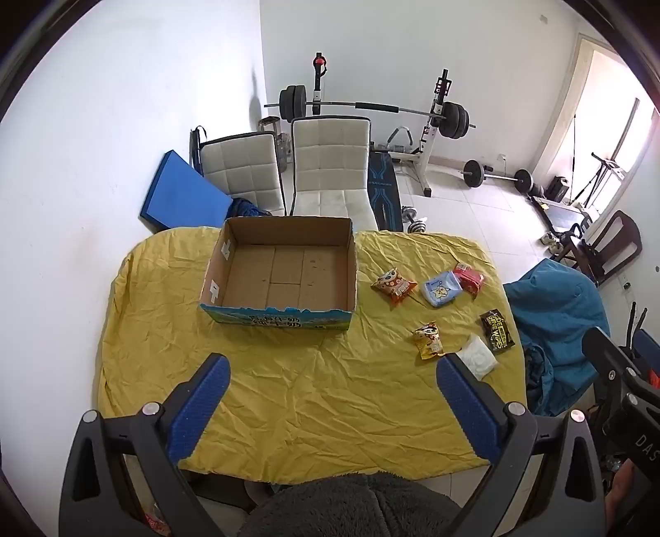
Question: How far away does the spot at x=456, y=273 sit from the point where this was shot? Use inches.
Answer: 24.7 in from the camera.

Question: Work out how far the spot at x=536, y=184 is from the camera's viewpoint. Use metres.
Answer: It's roughly 1.975 m from the lens.

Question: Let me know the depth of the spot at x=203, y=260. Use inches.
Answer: Approximately 25.5 in.

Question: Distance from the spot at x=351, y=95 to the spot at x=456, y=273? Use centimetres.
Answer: Roughly 183.7 cm in a straight line.

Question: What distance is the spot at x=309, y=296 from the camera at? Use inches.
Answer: About 23.5 in.

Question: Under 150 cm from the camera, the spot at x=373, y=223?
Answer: yep

